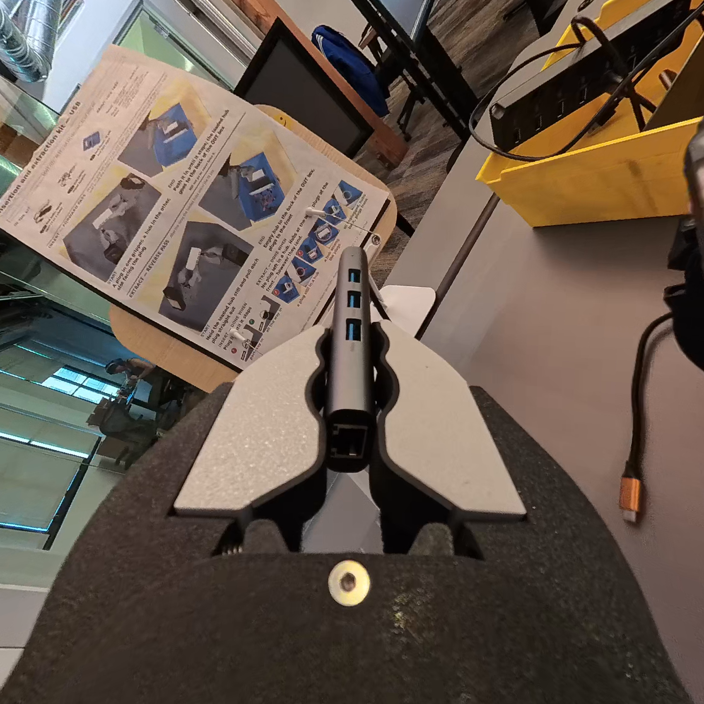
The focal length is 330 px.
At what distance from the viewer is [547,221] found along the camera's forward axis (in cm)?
38.9

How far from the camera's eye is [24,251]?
5.006 metres

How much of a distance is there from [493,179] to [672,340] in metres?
0.242

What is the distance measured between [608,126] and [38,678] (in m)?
0.583

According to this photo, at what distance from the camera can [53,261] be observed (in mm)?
393

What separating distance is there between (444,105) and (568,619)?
2256 mm

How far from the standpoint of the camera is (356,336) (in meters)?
0.112

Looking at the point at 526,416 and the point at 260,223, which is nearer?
the point at 526,416

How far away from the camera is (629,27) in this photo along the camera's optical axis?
29.5cm

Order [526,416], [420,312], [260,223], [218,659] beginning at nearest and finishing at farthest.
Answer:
1. [218,659]
2. [526,416]
3. [260,223]
4. [420,312]

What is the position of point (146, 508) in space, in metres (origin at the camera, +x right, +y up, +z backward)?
(-0.038, -0.029, -0.063)

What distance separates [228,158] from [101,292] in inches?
8.49

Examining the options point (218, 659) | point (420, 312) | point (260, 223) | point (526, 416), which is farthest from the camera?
point (420, 312)

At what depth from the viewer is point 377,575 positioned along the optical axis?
0.166 feet

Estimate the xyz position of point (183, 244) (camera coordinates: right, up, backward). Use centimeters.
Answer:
(-19.8, 12.7, -39.3)

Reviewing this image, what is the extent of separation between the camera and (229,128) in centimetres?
39.8

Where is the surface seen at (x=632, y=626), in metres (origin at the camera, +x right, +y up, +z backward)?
(0.041, -0.040, -0.049)

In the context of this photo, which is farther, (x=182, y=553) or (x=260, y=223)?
(x=260, y=223)

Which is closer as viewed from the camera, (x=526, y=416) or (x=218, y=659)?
(x=218, y=659)

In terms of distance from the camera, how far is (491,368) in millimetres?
365

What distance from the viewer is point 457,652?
0.142 feet

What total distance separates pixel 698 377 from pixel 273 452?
0.997 feet

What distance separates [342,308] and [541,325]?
29.6 cm
